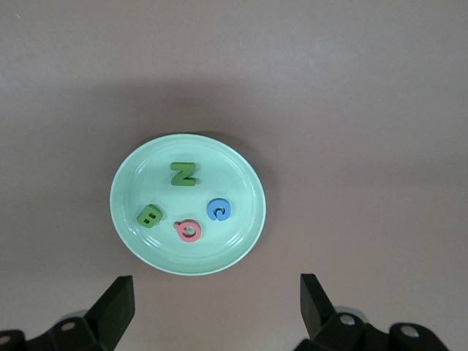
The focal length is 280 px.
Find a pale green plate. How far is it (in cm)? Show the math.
Pixel: (224, 175)
Edges: (113, 180), (262, 229)
Apparent size = √((262 - 113)² + (229 - 180)²) = 157 px
Real size ≈ 19.7 cm
Distance = focal length × real size / apparent size = 280 × 19.7 / 157 = 35.1 cm
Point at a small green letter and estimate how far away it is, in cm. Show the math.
Pixel: (180, 179)
Edges: (183, 162), (183, 185)
Apparent size = 185 - 162 = 23 px
Real size ≈ 3.0 cm
Distance = focal length × real size / apparent size = 280 × 3.0 / 23 = 36.5 cm
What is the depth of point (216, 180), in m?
0.37
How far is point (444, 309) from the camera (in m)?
0.44
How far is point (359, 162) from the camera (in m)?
0.37
